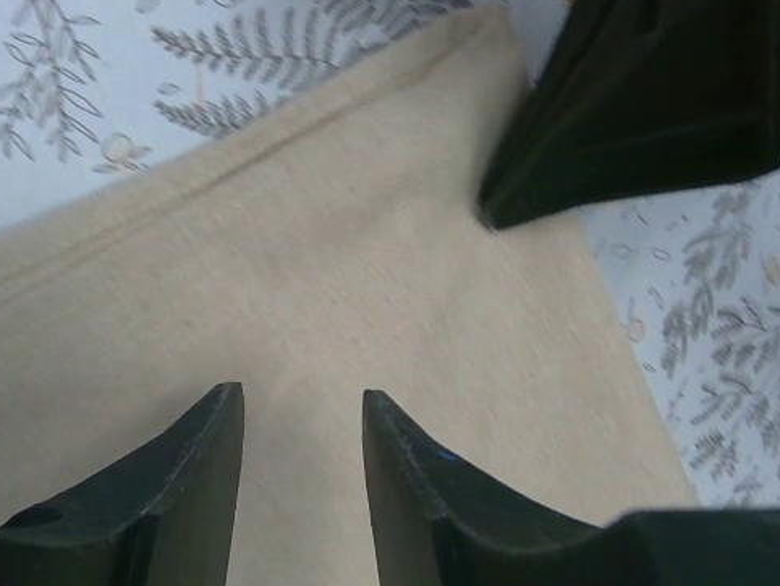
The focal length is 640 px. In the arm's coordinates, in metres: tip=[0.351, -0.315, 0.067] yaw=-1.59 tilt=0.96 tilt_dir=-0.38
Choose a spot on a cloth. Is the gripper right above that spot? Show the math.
Cloth: pixel (309, 261)
Where the gripper would land: (238, 385)
Gap right in the picture ~ 0.022 m
Gap up in the picture ~ 0.036 m
Picture right, in the arm's axes = (cos(yaw), sin(yaw)) = (cos(-1.59), sin(-1.59)) = (-0.019, -1.000)
Picture up, in the arm's axes = (-sin(yaw), cos(yaw)) = (1.000, -0.019)
Move = gap right * picture right + gap up * picture up = 0.022 * (-0.019, -1.000) + 0.036 * (1.000, -0.019) = (0.036, -0.023) m
Target = tip + move = (0.351, -0.315) + (0.036, -0.023) = (0.387, -0.338) m
Length of the move = sqrt(0.036**2 + (-0.023)**2) = 0.043 m
Lined up (within 0.02 m)? 0.043 >= 0.02, so no
